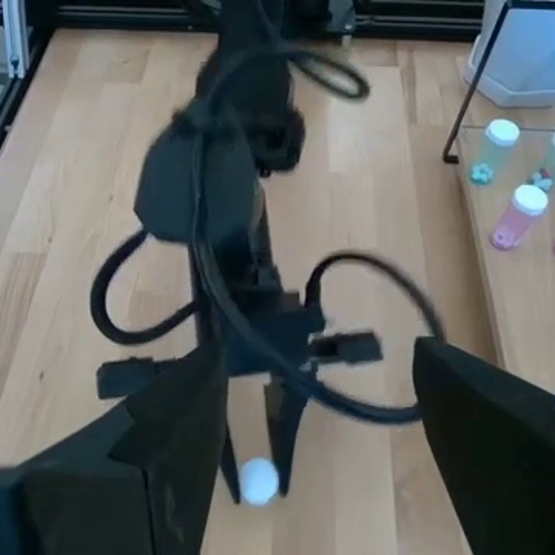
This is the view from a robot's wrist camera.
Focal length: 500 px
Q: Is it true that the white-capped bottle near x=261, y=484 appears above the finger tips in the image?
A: no
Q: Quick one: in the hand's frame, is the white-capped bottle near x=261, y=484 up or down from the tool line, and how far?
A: down 19.1 cm
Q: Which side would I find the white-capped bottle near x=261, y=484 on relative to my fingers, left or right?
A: left
